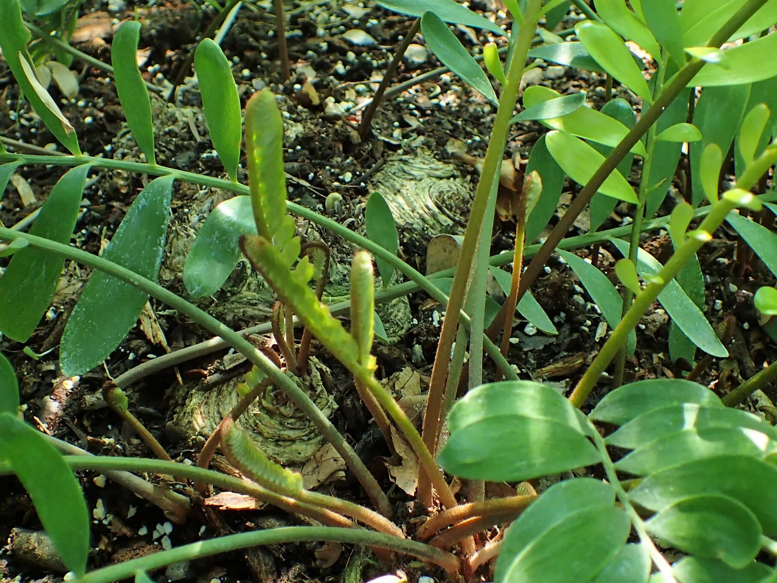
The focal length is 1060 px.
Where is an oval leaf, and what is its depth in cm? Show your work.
Position in the image: (515, 433)
Endpoints: (448, 434), (585, 432)
Apparent span = √((585 - 448)² + (434 - 432)²) = 137 px
Physical span ≈ 7.0 cm
Distance from the camera = focal length · physical span / apparent span = 1060 · 7.0 / 137 = 54.2 cm
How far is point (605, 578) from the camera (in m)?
0.514
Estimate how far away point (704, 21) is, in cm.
67.8
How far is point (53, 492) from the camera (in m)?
0.553
